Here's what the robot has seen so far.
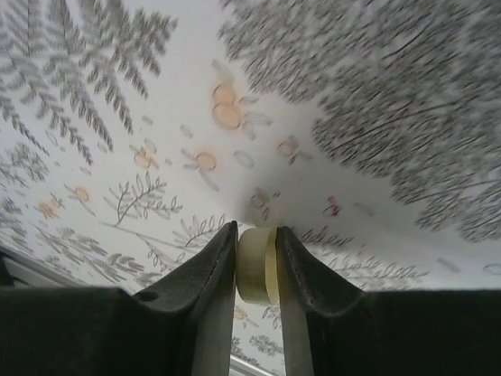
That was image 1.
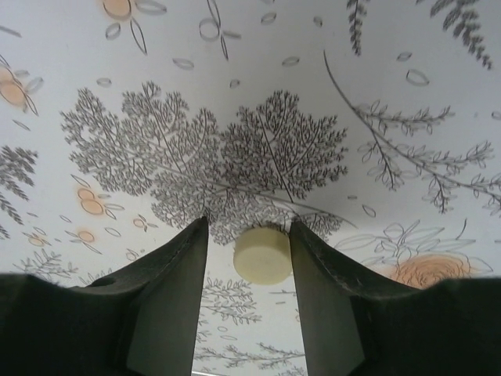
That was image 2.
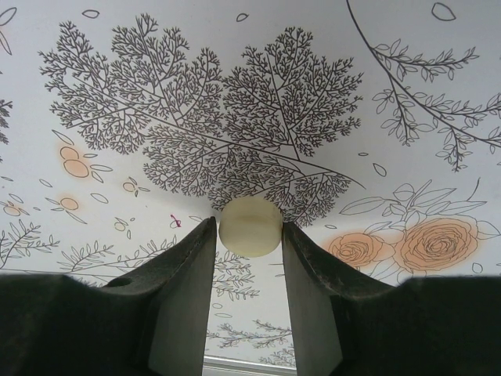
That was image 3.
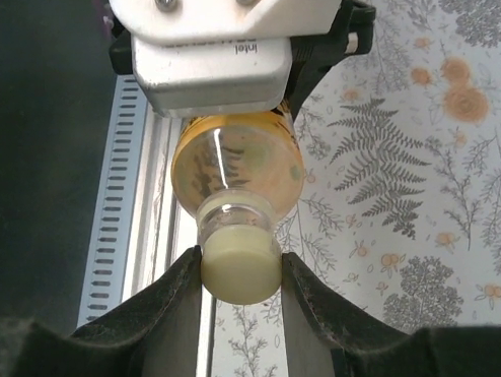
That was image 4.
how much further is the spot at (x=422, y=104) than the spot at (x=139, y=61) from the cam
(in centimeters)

About 33.1 cm further away.

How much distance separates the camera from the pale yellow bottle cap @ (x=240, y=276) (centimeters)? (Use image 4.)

Roughly 13.8 cm from the viewpoint.

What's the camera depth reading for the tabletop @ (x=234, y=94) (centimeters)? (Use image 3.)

Estimated at 11.6 cm.

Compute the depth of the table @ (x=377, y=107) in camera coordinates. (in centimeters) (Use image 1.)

Looks like 10.6 cm.

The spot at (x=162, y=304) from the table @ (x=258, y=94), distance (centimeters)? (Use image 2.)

Roughly 7.8 cm in a straight line.

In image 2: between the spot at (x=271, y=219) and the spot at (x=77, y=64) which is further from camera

The spot at (x=271, y=219) lies farther out.

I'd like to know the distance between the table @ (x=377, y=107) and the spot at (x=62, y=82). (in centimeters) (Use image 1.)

I get 13.0 cm.

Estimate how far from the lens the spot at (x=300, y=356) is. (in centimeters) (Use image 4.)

9.6 cm or so.

